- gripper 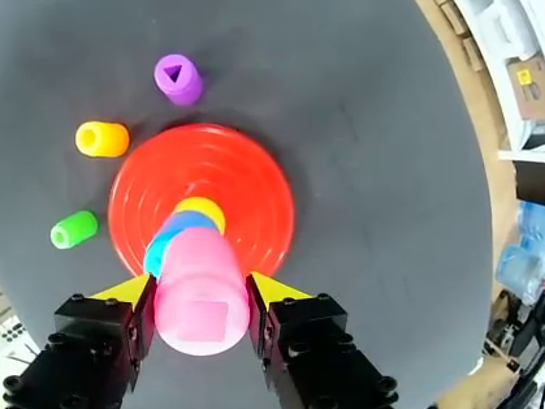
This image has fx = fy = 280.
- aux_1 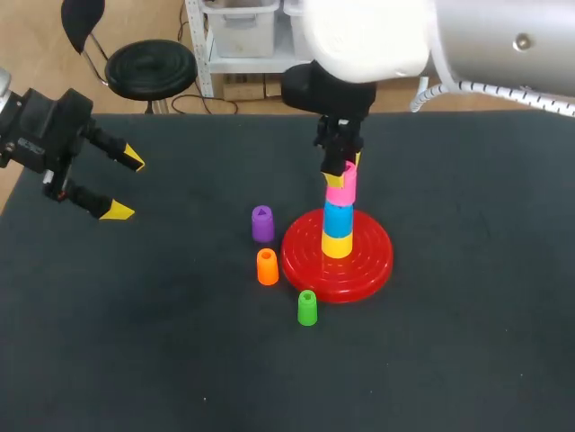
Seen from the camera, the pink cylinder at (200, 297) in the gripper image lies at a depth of 0.080 meters.
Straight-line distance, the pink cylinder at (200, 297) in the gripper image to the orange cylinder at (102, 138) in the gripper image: 0.165 meters.
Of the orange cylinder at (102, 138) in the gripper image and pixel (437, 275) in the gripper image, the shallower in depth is the orange cylinder at (102, 138) in the gripper image.
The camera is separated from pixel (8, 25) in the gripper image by 0.166 meters.
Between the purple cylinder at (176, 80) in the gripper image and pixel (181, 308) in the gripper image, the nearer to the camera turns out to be pixel (181, 308) in the gripper image.
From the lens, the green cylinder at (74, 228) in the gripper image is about 0.197 meters away.
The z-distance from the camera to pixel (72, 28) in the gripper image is 0.190 meters.
